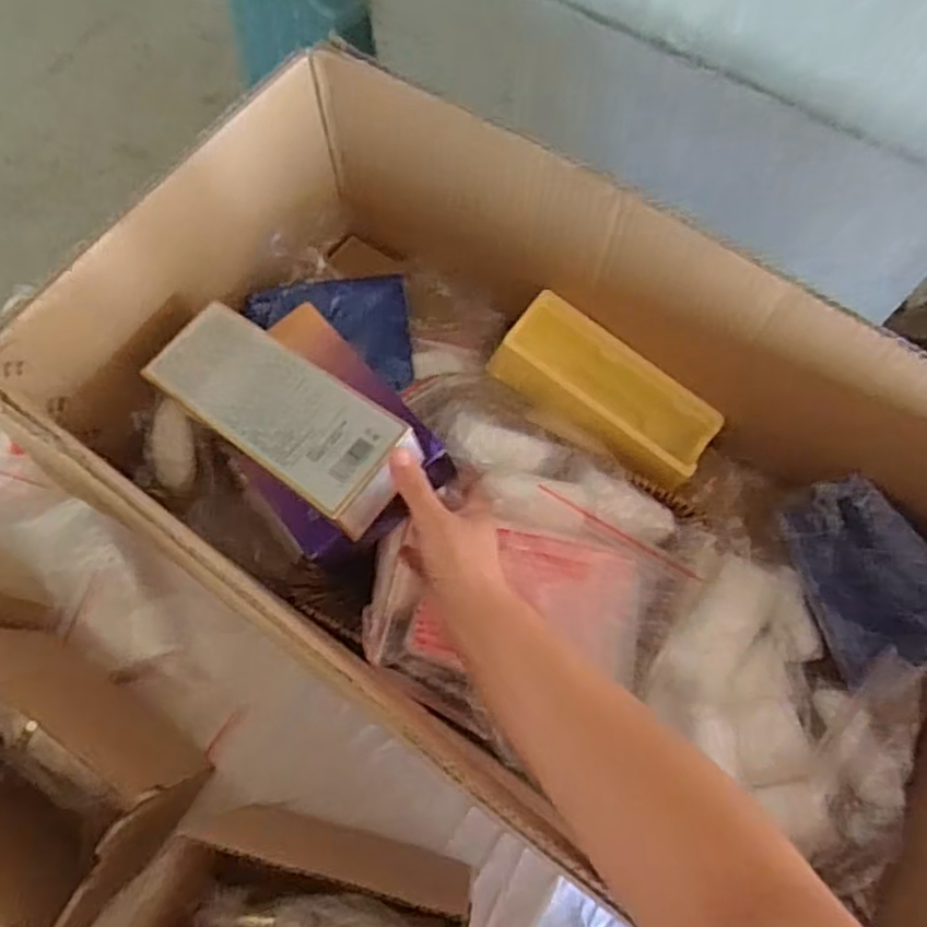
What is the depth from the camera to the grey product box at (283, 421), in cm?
56.3
